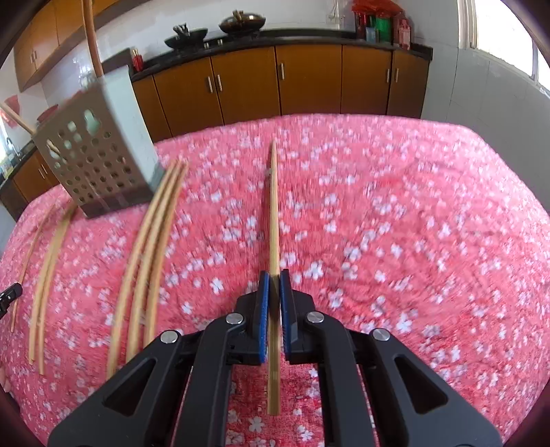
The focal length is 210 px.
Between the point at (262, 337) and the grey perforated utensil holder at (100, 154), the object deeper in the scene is the grey perforated utensil holder at (100, 154).
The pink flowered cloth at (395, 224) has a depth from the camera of 15.4 centimetres.
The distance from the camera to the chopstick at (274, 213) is 16.0 centimetres.
